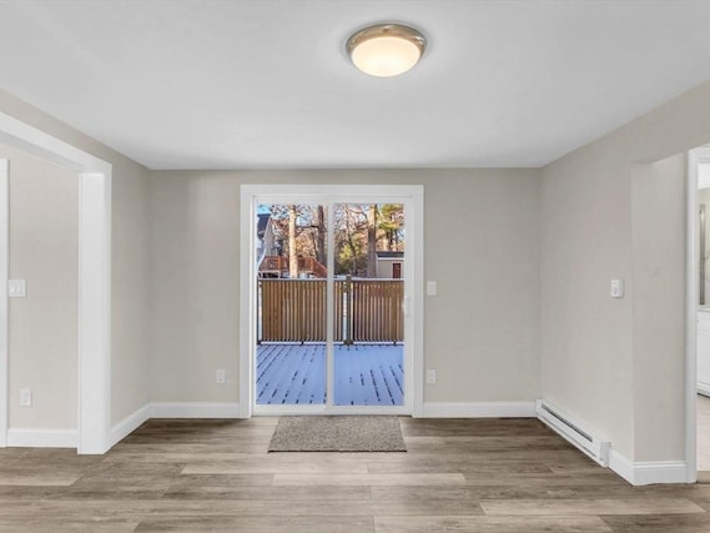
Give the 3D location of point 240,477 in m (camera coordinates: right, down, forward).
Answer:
(-0.75, 1.38, 2.79)

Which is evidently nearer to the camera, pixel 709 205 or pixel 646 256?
pixel 646 256

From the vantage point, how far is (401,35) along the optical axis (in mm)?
1645

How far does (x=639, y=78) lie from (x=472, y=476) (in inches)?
97.7

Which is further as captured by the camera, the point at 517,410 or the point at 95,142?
the point at 517,410

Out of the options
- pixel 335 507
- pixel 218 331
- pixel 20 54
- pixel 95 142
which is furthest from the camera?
pixel 218 331

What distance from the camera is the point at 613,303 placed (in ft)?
9.66

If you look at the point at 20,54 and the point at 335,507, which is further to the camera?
the point at 335,507

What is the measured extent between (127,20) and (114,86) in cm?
69

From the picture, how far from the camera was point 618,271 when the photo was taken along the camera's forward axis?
2887 millimetres

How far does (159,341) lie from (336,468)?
2.06 meters

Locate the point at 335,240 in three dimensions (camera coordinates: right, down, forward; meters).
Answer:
(-0.19, -0.25, 4.11)

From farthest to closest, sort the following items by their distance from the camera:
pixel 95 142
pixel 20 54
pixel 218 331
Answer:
pixel 218 331 > pixel 95 142 > pixel 20 54

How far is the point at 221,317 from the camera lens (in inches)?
155

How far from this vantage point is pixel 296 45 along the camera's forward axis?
1763 mm

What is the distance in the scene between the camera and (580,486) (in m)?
2.71

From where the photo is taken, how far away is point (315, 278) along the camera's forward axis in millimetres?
4123

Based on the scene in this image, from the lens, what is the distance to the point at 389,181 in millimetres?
3969

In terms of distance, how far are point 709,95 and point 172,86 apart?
2.68 meters

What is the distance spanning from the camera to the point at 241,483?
2707 millimetres

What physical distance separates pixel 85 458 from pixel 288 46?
10.1 ft

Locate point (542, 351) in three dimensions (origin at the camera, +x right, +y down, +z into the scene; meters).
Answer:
(1.73, 0.78, 3.99)

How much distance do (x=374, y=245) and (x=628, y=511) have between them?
2.70m
